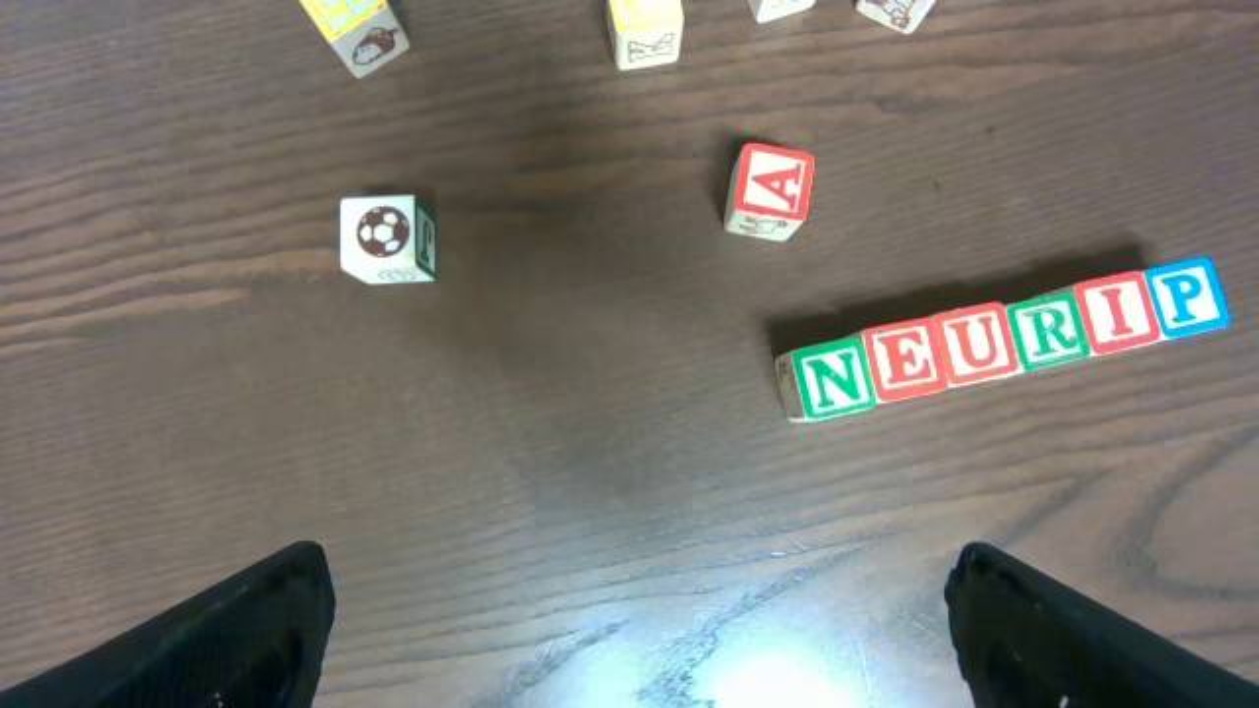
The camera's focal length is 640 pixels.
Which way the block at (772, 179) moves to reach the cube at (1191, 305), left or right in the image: right.
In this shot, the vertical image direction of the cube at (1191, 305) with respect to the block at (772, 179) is down.
